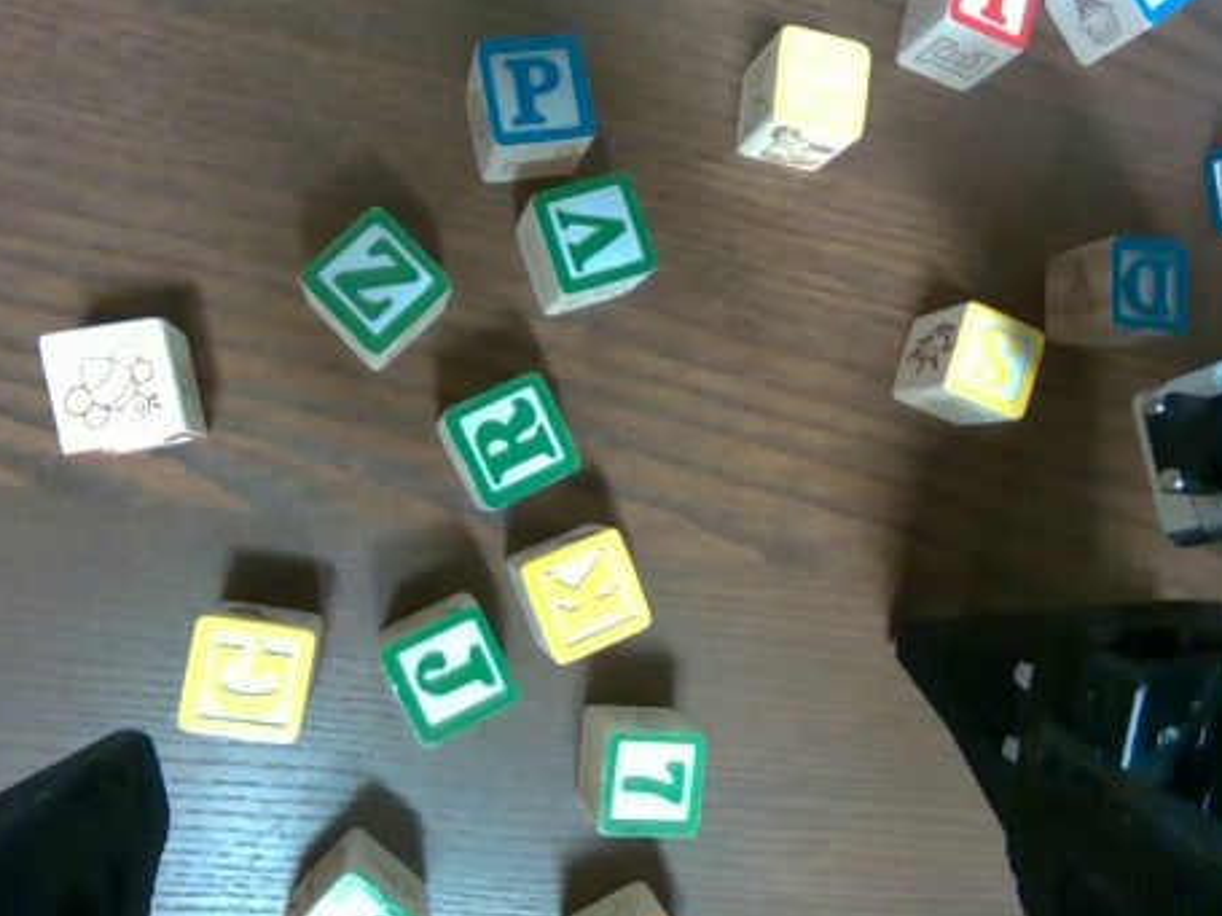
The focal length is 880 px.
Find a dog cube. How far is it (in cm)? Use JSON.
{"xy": [253, 646], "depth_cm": 22.4}
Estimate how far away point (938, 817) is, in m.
0.30
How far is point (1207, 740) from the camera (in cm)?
19.3
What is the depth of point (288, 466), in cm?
25.6
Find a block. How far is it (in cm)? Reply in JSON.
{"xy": [122, 377], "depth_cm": 21.8}
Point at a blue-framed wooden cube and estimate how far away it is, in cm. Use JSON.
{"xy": [527, 89], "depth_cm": 24.3}
